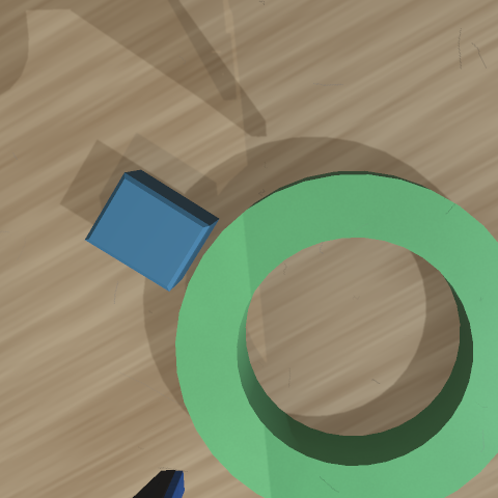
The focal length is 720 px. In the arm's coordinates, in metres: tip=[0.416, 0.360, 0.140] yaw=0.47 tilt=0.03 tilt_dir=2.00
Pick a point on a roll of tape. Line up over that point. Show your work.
Roll of tape: at (398, 451)
Going straight down, the gripper lands at: (364, 308)
Offset right in the picture ≈ 0.010 m
Offset up in the picture ≈ -0.045 m
Picture right, in the arm's axes = (cos(yaw), sin(yaw)) = (cos(0.47), sin(0.47)) = (0.892, 0.453)
Picture up, in the arm's axes = (-sin(yaw), cos(yaw)) = (-0.453, 0.892)
Move = offset right × picture right + offset up × picture up = 0.010 × (0.892, 0.453) + (-0.045) × (-0.453, 0.892) = (0.029, -0.036) m
Goal = tip + move = (0.416, 0.360) + (0.029, -0.036) = (0.445, 0.324) m
Length of the move = √(0.029² + (-0.036)²) = 0.046 m
Lined up to begin with (within 0.02 m)? 0.046 ≥ 0.02, so no
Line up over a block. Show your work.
Block: at (151, 228)
Going straight down, the gripper lands at: (364, 308)
Offset right in the picture ≈ -0.067 m
Offset up in the picture ≈ 0.033 m
Picture right, in the arm's axes = (cos(yaw), sin(yaw)) = (cos(0.47), sin(0.47)) = (0.892, 0.453)
Picture up, in the arm's axes = (-sin(yaw), cos(yaw)) = (-0.453, 0.892)
Move = offset right × picture right + offset up × picture up = -0.067 × (0.892, 0.453) + 0.033 × (-0.453, 0.892) = (-0.075, -0.001) m
Goal = tip + move = (0.416, 0.360) + (-0.075, -0.001) = (0.341, 0.359) m
Length of the move = √((-0.075)² + (-0.001)²) = 0.075 m
Lined up to begin with (within 0.02 m)? 0.075 ≥ 0.02, so no
